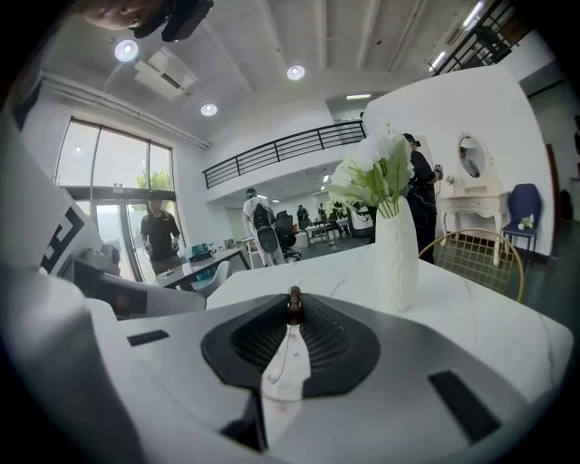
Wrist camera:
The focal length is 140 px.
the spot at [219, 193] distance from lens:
15ft
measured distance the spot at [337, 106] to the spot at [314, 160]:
11ft
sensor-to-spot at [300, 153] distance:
13ft
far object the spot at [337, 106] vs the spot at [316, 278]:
the spot at [337, 106]
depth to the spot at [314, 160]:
13ft
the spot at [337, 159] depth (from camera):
12ft
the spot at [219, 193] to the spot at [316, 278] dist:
17ft
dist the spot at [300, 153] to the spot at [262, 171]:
4ft
